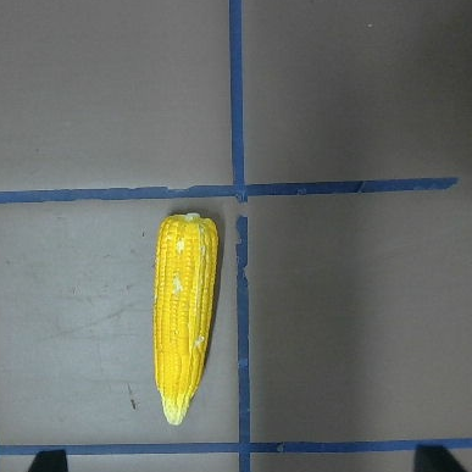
camera to the corn distance pls
I need it in centimetres.
=> 44.3
In this image, is the corn narrower than 7 cm? Write 1 for yes and 0 for no.
=> 1
Give me a length estimate for the corn. I need it in centimetres.
=> 18.2
